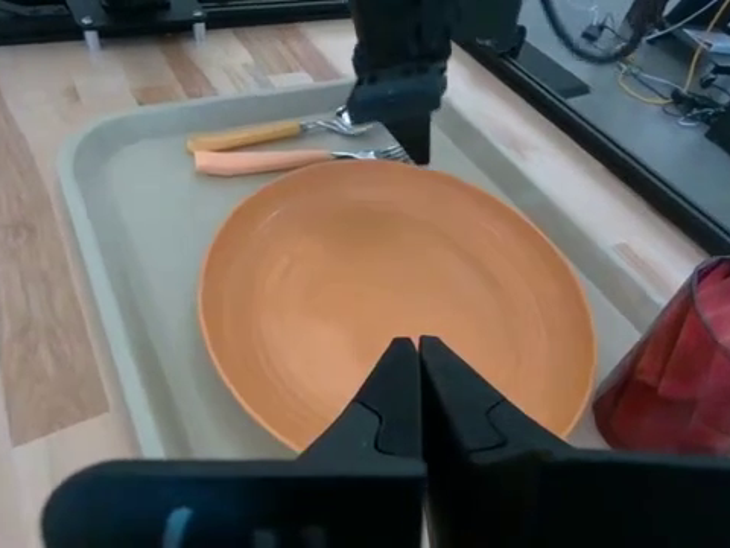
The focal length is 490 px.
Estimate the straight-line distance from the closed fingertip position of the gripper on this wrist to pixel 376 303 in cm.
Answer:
22.2

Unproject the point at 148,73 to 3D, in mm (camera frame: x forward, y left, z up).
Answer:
(462, 205, 189)

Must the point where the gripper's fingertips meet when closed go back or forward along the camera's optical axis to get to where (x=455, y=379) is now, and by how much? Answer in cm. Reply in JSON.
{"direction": "back", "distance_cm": 2.6}

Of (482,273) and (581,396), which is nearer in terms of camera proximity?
(581,396)

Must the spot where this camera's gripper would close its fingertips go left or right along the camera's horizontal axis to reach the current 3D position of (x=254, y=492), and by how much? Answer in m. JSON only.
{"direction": "left", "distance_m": 0.017}

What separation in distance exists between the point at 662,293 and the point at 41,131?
0.51 m

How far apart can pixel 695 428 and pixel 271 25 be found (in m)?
0.56

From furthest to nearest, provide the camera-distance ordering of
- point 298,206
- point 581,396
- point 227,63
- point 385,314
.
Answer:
point 227,63
point 298,206
point 385,314
point 581,396

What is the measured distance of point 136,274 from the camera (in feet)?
1.03

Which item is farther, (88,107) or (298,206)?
(88,107)

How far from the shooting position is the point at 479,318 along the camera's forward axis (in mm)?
338

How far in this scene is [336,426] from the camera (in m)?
0.07

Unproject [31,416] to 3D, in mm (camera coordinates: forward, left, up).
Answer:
(247, 170, -72)

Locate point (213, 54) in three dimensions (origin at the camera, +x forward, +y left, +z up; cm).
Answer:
(50.5, 15.6, 22.6)

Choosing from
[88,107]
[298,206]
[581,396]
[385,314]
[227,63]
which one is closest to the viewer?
[581,396]

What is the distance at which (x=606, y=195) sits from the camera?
1.532 feet

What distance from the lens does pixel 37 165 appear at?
36.1 cm

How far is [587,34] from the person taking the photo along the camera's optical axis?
303.2cm

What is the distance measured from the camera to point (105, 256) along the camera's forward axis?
31.8 cm

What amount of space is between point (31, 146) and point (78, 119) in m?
0.05

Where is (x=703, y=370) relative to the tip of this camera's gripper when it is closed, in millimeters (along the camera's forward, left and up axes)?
(105, -138, -23)

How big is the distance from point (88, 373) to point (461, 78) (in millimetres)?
485

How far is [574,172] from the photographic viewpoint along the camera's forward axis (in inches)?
19.01

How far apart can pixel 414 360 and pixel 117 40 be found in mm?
536

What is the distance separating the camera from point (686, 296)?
0.750 ft

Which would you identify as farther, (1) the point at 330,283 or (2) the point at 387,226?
(2) the point at 387,226

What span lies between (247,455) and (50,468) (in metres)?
0.09
